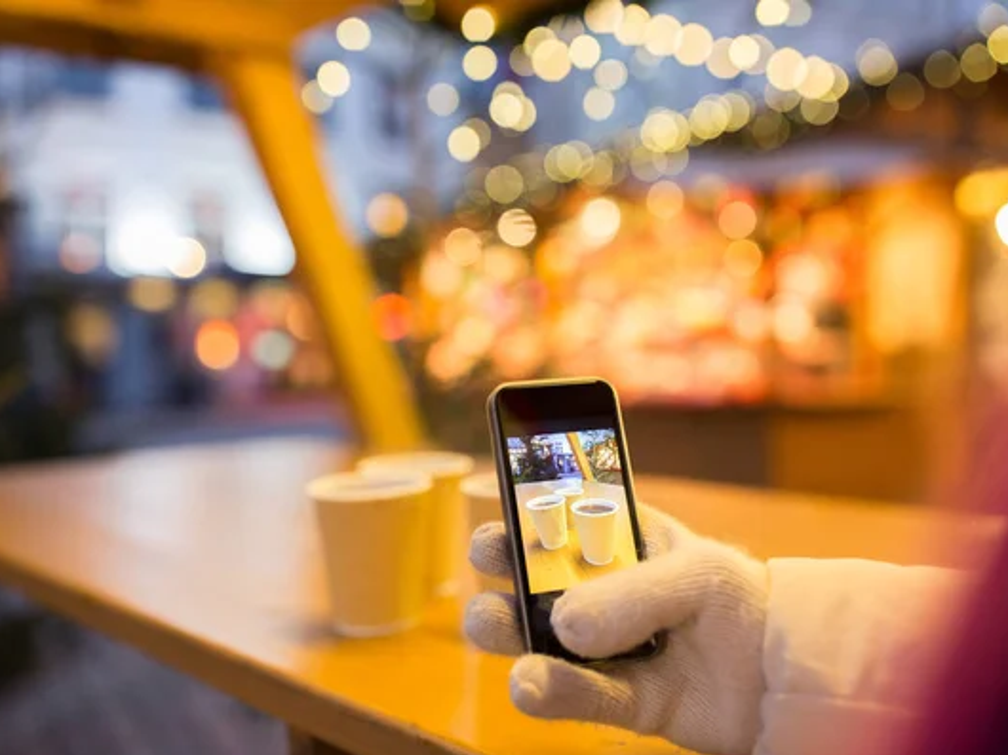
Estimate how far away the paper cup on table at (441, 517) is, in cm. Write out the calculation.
Edge pixels: (432, 450), (432, 596)
Actual span ≈ 13.0 cm
Apparent span = 596 − 450 = 146 px
Focal length ≈ 920 px
Distance = focal length × actual span / apparent span = 920 × 13.0 / 146 = 81.9 cm
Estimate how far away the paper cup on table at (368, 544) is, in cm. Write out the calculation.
Edge pixels: (366, 471), (366, 636)
Actual span ≈ 13.0 cm
Apparent span = 636 − 471 = 165 px
Distance = focal length × actual span / apparent span = 920 × 13.0 / 165 = 72.5 cm
